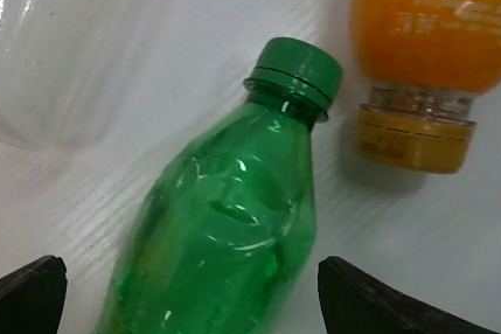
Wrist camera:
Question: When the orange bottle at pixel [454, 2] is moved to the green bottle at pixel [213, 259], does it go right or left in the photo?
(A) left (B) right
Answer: (A) left

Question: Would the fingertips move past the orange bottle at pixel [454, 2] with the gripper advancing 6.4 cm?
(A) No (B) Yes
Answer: (B) Yes

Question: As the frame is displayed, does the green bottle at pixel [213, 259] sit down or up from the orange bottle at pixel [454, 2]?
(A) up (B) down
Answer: (B) down

